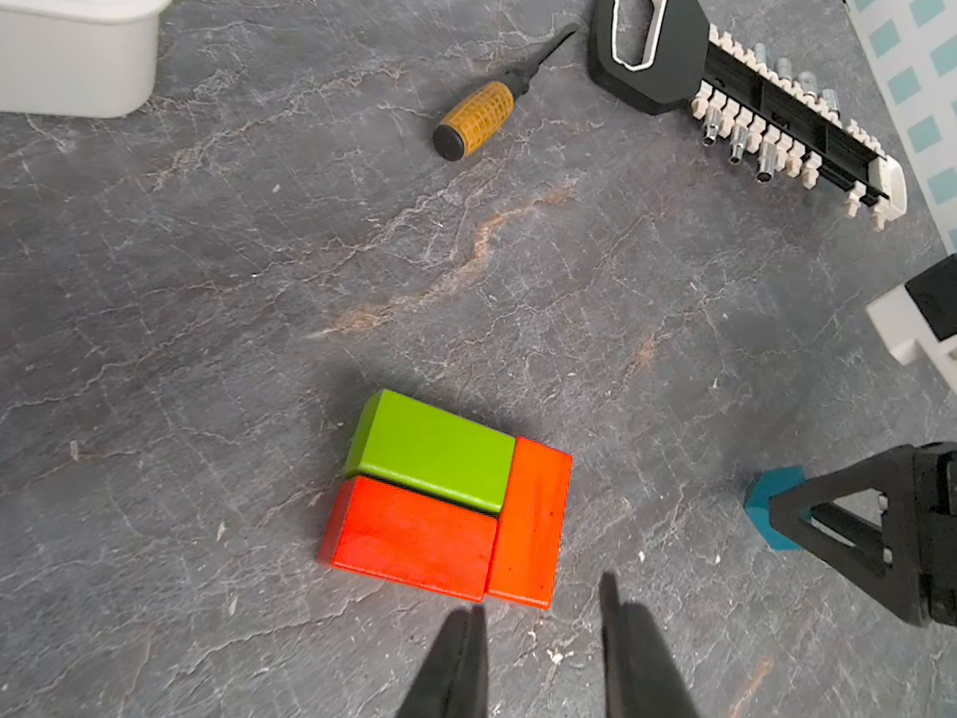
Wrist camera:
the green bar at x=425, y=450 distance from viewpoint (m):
0.231
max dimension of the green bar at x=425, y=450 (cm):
6.3
